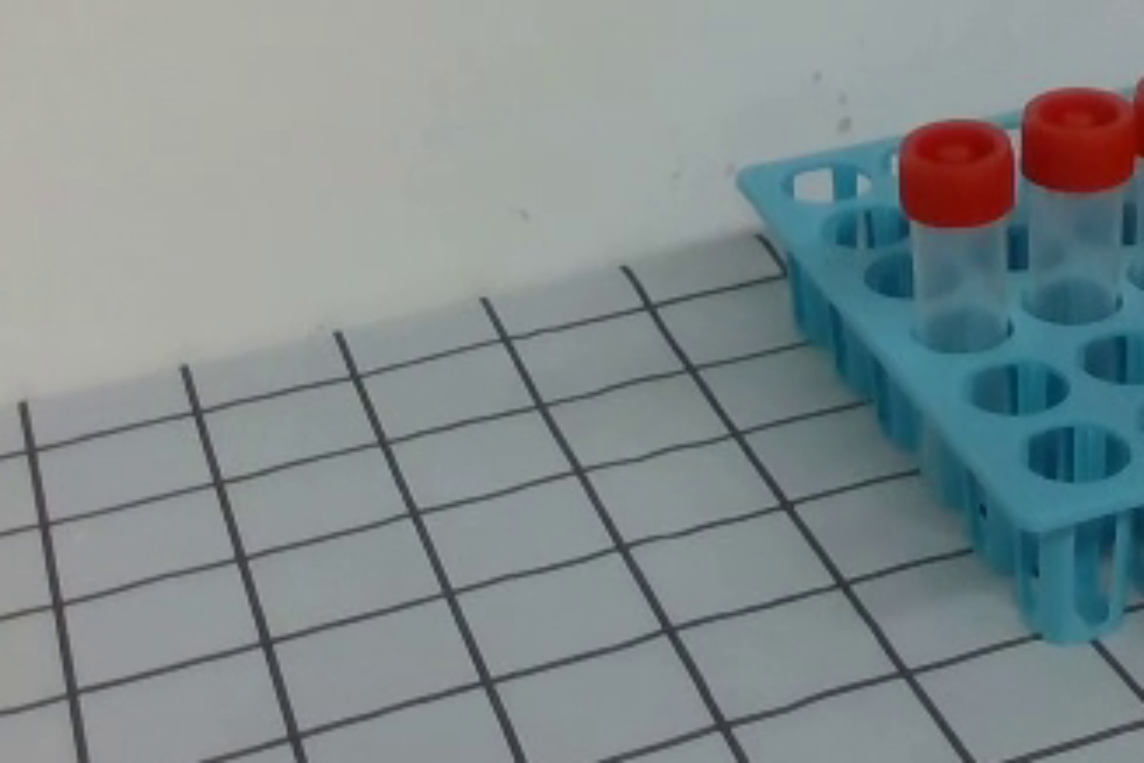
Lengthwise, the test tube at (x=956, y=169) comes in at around 6 cm.
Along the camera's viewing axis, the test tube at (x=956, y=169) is 52 cm out.
